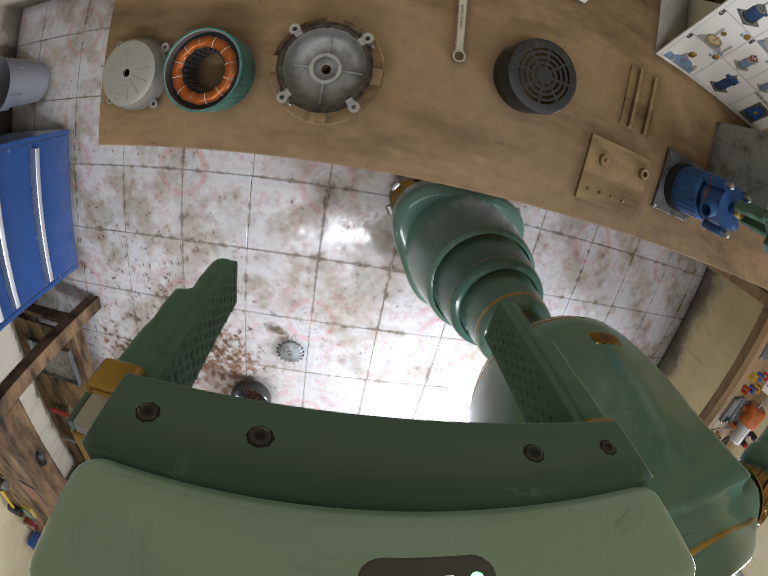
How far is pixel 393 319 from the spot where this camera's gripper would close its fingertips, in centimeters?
147.5

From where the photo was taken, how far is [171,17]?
0.403m

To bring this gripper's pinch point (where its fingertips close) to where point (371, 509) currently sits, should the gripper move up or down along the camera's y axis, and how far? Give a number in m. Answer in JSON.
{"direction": "down", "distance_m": 0.028}

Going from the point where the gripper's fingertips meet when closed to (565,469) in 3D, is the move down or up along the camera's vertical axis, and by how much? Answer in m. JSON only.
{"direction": "down", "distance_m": 0.029}

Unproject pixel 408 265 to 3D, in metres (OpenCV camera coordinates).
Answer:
(0.079, -0.072, 1.175)

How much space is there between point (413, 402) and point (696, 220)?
5.123 feet

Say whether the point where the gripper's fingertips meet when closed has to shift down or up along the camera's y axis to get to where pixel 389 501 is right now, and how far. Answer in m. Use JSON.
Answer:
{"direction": "down", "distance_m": 0.026}

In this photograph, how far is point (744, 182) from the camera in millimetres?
461

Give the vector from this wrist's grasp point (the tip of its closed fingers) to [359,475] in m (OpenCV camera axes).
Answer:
(0.002, 0.024, -0.100)

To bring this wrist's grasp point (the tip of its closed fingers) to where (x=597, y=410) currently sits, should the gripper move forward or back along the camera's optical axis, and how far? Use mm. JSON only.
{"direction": "back", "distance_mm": 57}

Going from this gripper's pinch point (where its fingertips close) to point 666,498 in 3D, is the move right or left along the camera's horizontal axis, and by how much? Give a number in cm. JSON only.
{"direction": "right", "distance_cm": 28.1}

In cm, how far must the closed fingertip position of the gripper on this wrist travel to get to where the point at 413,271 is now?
92.3

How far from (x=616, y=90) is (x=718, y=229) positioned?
31.5 cm

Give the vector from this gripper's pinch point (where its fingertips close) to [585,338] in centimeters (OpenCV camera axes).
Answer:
(29.3, 6.6, 31.3)

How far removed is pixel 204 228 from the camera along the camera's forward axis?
1.370 metres

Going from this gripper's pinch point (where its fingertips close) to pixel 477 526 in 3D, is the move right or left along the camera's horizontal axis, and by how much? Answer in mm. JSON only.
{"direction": "right", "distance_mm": 20}

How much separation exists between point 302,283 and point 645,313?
6.089 feet

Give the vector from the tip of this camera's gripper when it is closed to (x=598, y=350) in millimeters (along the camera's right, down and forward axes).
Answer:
(303, 81, 292)

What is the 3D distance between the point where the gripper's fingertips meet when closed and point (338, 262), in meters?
1.345

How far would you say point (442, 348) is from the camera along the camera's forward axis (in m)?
1.713
